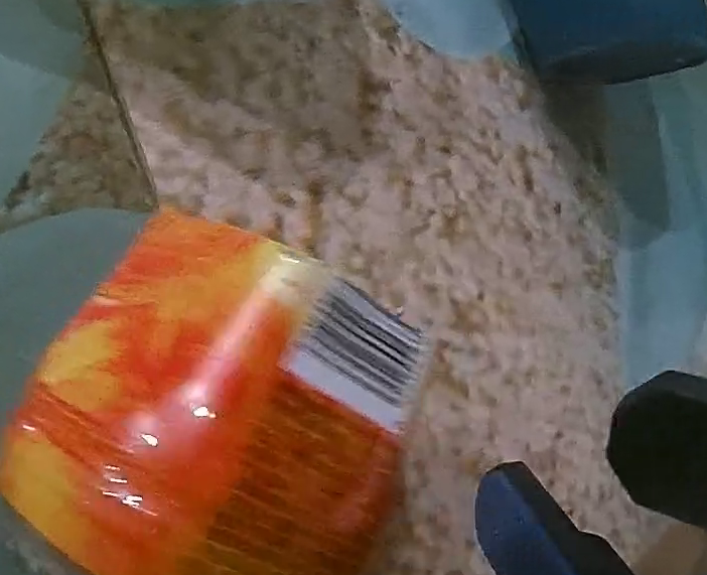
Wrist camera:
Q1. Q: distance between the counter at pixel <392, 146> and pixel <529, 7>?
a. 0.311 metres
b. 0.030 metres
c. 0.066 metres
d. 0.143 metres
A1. c

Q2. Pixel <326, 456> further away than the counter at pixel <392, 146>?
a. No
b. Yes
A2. a

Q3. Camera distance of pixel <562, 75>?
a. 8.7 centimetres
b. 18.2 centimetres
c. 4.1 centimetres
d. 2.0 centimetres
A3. b

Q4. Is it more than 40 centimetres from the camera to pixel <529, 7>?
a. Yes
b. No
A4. b

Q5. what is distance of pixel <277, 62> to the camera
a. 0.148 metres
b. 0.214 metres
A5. a

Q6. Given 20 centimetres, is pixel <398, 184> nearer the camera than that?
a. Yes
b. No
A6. a

